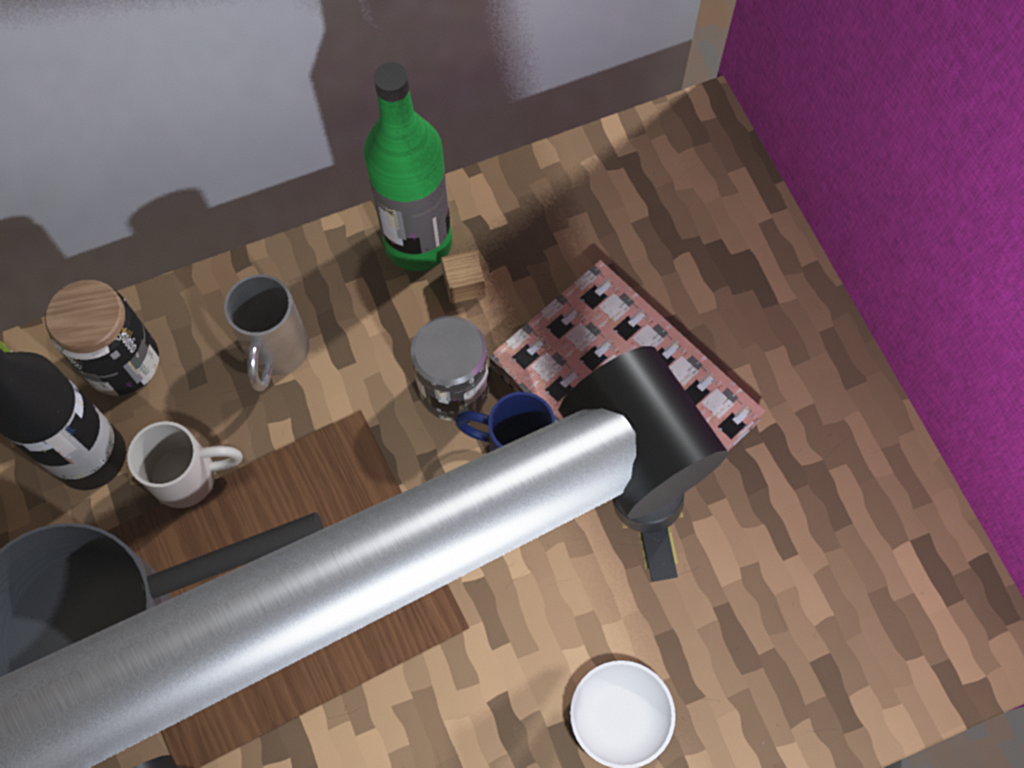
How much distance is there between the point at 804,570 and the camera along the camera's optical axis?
3.830ft

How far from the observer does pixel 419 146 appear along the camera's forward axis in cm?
109.9

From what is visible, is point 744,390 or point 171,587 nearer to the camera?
point 171,587

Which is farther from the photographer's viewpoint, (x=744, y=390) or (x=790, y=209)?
(x=790, y=209)

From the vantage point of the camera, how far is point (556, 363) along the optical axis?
4.005ft

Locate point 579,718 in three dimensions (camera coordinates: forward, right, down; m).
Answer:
(1.102, 0.064, 0.315)

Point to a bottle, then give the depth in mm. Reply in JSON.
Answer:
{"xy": [407, 176], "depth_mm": 1114}

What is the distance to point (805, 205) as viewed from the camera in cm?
130.0

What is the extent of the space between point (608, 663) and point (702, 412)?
0.897 feet

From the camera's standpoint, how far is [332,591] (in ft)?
2.007

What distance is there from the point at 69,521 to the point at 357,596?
68.1cm

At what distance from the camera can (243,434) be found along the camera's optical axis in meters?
1.223

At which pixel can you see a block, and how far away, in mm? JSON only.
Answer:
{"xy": [463, 276], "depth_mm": 1246}

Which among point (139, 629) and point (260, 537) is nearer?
point (139, 629)

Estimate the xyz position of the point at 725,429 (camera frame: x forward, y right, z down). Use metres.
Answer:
(1.193, 0.218, 0.046)

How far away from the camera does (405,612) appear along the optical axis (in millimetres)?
1152

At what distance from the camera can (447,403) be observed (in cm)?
117.4

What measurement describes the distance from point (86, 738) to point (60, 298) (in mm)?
689

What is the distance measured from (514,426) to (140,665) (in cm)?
68.7
